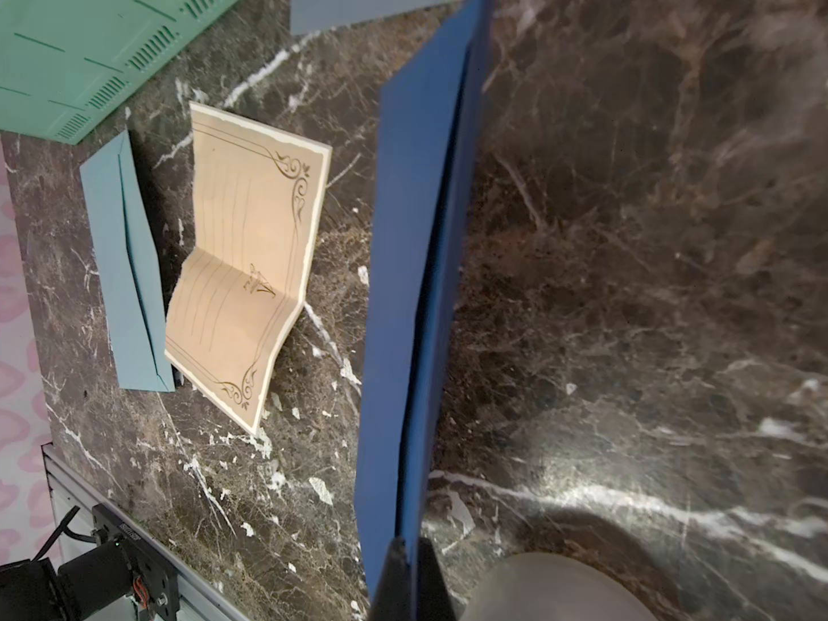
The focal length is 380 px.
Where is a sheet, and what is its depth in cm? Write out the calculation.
Pixel: (261, 169)
Endpoints: (210, 400), (262, 124)
Size in pixels = sqrt((262 - 210)^2 + (400 - 124)^2) = 281 px
True size ≈ 18.4 cm
Distance = focal length * true size / size in pixels = 380 * 18.4 / 281 = 24.9 cm
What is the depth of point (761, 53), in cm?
12.0
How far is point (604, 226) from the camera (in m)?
0.151
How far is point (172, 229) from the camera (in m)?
0.321
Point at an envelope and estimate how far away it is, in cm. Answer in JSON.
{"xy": [124, 250], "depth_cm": 36.3}
